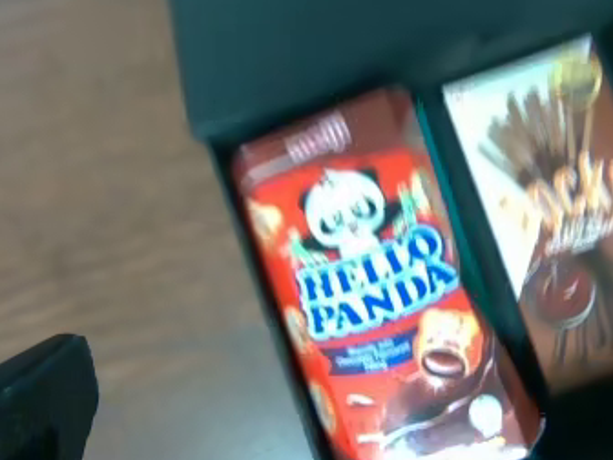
Input: What's the approach-axis offset to the brown Pocky box seen at (590, 260) from the fingertips? Tell me briefly.
Output: 15.2 cm ahead.
Input: what sideways move puts the gripper in line with the red snack box seen at (427, 415)? Tell me briefly.
Output: About 2.4 cm to the right, I think.
Input: Ignoring left-right and up-down, how far ahead of the fingers along the gripper's axis is the red snack box seen at (427, 415)? Answer in a sentence.
Output: The red snack box seen at (427, 415) is 7.7 cm ahead.
Input: In the left-right direction, how far is the brown Pocky box seen at (590, 260) from the fingers? Tell me briefly.
Output: Probably 10.5 cm to the right.
Input: Tool frame: the red snack box seen at (427, 415)'s up/down offset from the tool axis? Answer in a sentence.
Output: Jog 10.0 cm down.
